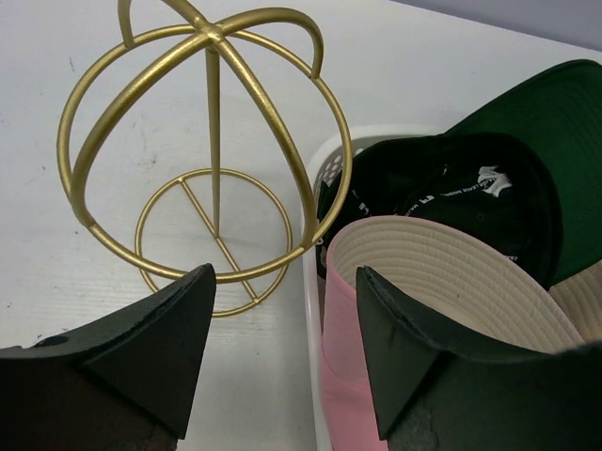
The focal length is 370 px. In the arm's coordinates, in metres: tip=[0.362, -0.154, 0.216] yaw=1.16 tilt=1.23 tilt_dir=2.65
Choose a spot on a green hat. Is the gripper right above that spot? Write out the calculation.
Green hat: pixel (552, 112)
Going straight down, the gripper lands at: (246, 320)
Gap right in the image ≈ 0.218 m
Gap up in the image ≈ 0.150 m
Image right, in the arm's axes = (cos(yaw), sin(yaw)) = (cos(1.16), sin(1.16)) = (0.399, 0.917)
Image up, in the arm's axes = (-sin(yaw), cos(yaw)) = (-0.917, 0.399)
Move = gap right · image right + gap up · image up = 0.218 · (0.399, 0.917) + 0.150 · (-0.917, 0.399) = (-0.051, 0.260) m
Target = tip + move = (0.362, -0.154) + (-0.051, 0.260) = (0.311, 0.106) m
Length of the move = √((-0.051)² + 0.260²) = 0.265 m
Lined up (within 0.02 m)? 0.265 ≥ 0.02, so no
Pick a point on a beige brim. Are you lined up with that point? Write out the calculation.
Beige brim: pixel (442, 267)
Going straight down, the gripper lands at: (246, 320)
Gap right in the image ≈ 0.141 m
Gap up in the image ≈ 0.034 m
Image right, in the arm's axes = (cos(yaw), sin(yaw)) = (cos(1.16), sin(1.16)) = (0.399, 0.917)
Image up, in the arm's axes = (-sin(yaw), cos(yaw)) = (-0.917, 0.399)
Move = gap right · image right + gap up · image up = 0.141 · (0.399, 0.917) + 0.034 · (-0.917, 0.399) = (0.025, 0.143) m
Target = tip + move = (0.362, -0.154) + (0.025, 0.143) = (0.387, -0.011) m
Length of the move = √(0.025² + 0.143²) = 0.145 m
Lined up (within 0.02 m)? 0.145 ≥ 0.02, so no
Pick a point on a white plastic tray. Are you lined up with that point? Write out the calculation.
White plastic tray: pixel (324, 164)
Going straight down, the gripper lands at: (246, 320)
Gap right in the image ≈ 0.050 m
Gap up in the image ≈ 0.116 m
Image right, in the arm's axes = (cos(yaw), sin(yaw)) = (cos(1.16), sin(1.16)) = (0.399, 0.917)
Image up, in the arm's axes = (-sin(yaw), cos(yaw)) = (-0.917, 0.399)
Move = gap right · image right + gap up · image up = 0.050 · (0.399, 0.917) + 0.116 · (-0.917, 0.399) = (-0.086, 0.092) m
Target = tip + move = (0.362, -0.154) + (-0.086, 0.092) = (0.276, -0.062) m
Length of the move = √((-0.086)² + 0.092²) = 0.126 m
Lined up (within 0.02 m)? 0.126 ≥ 0.02, so no
